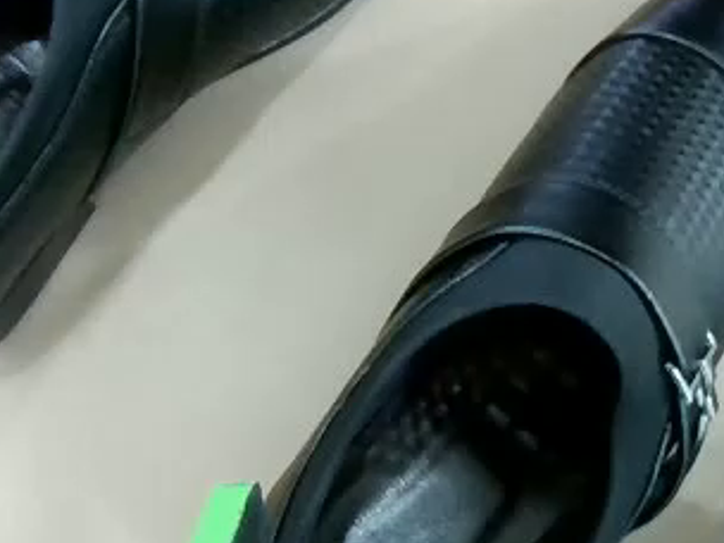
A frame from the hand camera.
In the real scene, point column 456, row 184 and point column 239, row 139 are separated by 6.9 centimeters, point to point.
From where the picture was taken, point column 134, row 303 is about 26.3 centimeters away.
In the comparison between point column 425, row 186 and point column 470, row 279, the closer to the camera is point column 470, row 279.
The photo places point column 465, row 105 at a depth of 27.1 centimeters.
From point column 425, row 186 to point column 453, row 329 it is 9.9 centimeters.
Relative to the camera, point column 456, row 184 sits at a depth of 26.7 centimeters.
